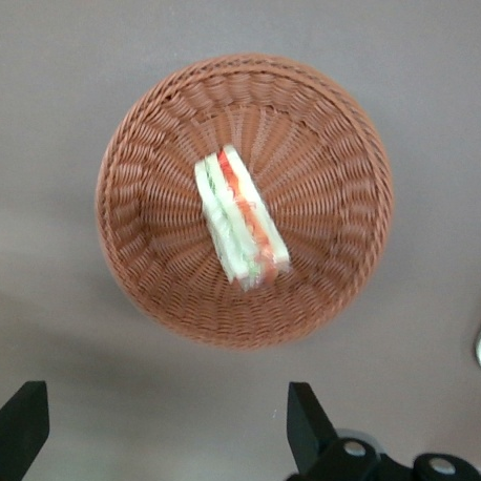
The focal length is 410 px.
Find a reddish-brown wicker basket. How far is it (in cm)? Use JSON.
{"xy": [146, 137], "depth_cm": 41.5}
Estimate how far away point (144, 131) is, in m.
0.410
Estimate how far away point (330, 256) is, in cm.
44.9
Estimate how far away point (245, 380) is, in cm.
51.6
